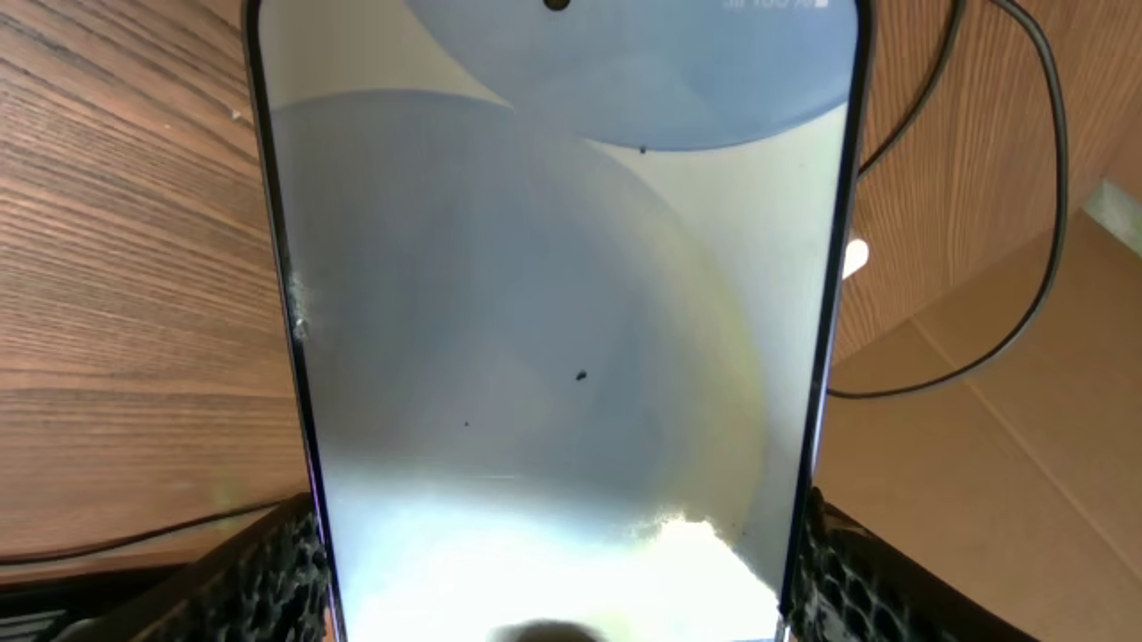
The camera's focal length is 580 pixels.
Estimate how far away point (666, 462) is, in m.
0.083
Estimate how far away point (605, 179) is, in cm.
7.1
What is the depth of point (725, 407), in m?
0.080
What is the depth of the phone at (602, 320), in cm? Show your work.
Physical span ≈ 7.4 cm
Edge pixels: (288, 320), (835, 320)
Span in the image = 835 - 288 = 547 px
Depth = focal length × physical span / span in the image = 580 × 7.4 / 547 = 7.8 cm
